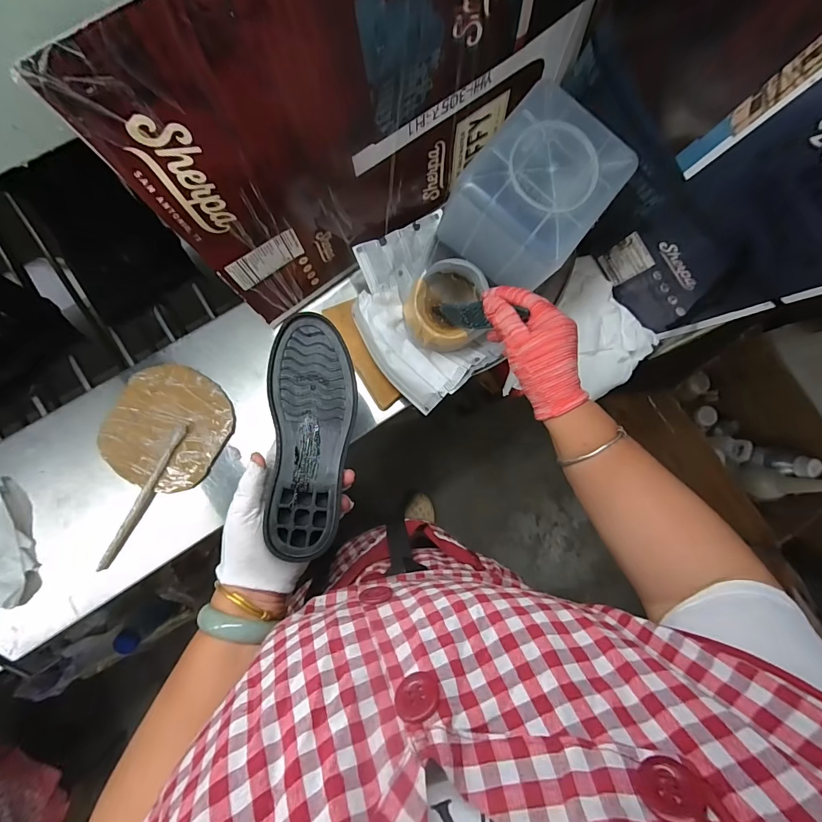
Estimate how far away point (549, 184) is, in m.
0.367
